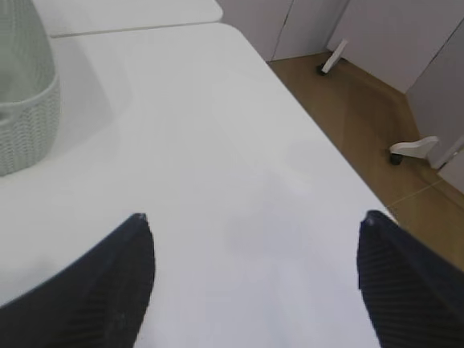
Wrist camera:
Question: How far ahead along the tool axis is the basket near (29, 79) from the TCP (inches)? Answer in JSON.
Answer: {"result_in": 11.5}

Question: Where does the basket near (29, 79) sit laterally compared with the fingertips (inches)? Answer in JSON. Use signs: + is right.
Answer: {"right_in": -8.7}

